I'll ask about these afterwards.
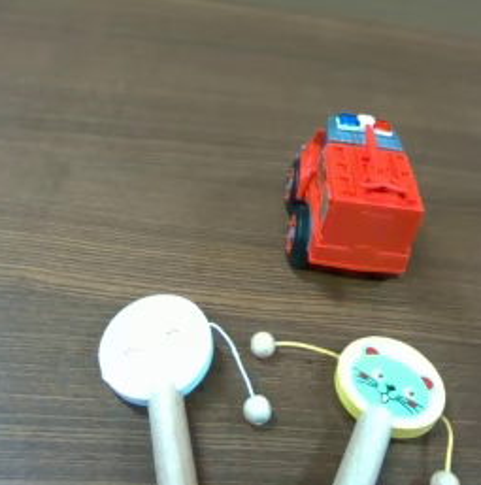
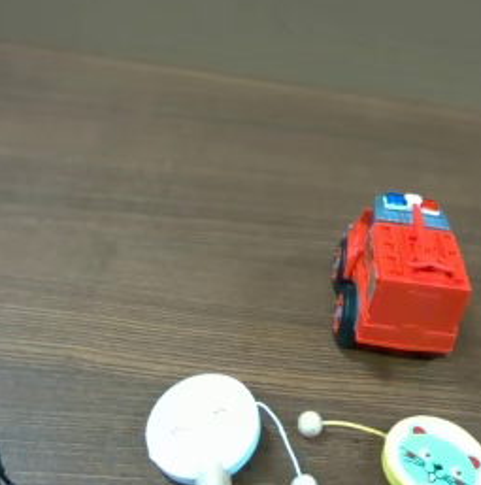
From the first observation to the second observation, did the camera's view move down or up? up
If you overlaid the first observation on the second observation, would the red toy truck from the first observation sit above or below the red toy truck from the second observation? above
